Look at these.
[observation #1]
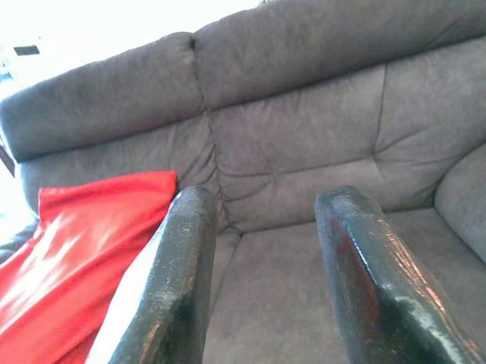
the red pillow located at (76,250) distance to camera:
67.5 cm
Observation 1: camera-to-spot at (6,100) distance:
91.0 cm
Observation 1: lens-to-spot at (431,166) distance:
63.1 cm
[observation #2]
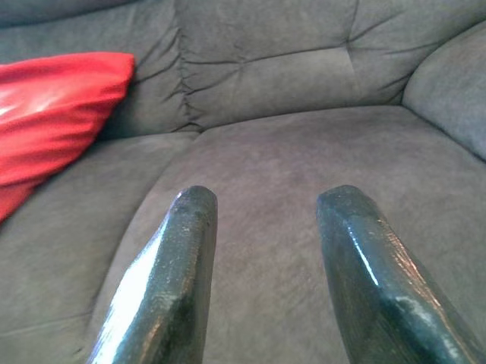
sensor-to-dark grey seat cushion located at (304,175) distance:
39.4 cm
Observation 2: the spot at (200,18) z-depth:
68.6 cm
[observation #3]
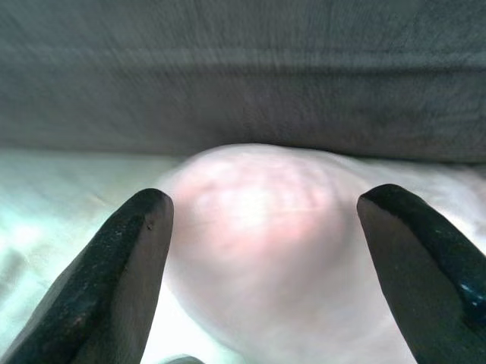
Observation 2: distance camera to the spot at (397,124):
48.7 cm
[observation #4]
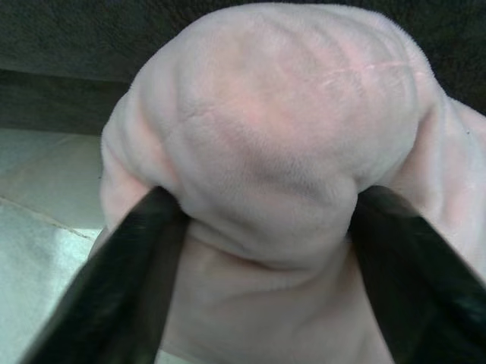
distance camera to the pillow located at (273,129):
6.2 cm
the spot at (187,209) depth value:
7.9 cm
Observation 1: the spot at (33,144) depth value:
90.5 cm
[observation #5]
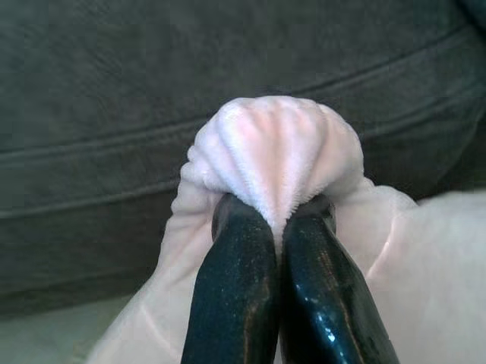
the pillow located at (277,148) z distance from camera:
8.5 cm
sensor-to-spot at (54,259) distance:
21.9 cm
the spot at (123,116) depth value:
16.8 cm
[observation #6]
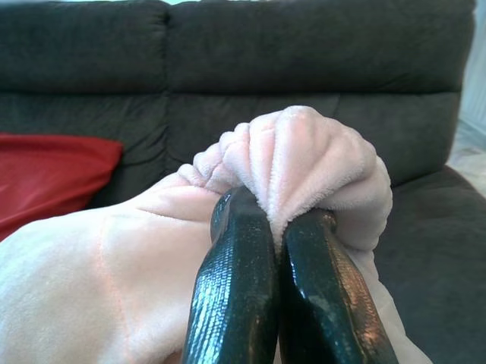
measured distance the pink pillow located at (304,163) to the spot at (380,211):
3.7 cm
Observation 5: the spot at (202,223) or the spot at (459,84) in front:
the spot at (202,223)
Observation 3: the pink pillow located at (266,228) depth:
11.1 cm
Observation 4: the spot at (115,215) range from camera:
10.3 cm
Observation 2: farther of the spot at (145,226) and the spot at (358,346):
the spot at (145,226)
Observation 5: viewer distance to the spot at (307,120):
9.2 cm
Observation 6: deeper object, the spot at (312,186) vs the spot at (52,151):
the spot at (52,151)
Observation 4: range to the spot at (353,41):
7.1 cm
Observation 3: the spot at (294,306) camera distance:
11.3 cm
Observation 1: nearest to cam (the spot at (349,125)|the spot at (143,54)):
the spot at (349,125)
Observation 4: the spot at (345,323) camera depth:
9.8 cm
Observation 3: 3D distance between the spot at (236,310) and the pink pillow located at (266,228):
3.5 cm
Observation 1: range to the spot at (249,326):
49.8 cm
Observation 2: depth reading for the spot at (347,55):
62.5 cm
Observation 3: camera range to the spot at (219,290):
11.4 cm
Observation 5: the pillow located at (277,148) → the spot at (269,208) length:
1.9 cm
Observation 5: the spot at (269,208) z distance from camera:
7.4 cm
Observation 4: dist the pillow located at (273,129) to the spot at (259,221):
2.1 cm
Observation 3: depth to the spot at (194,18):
9.8 cm
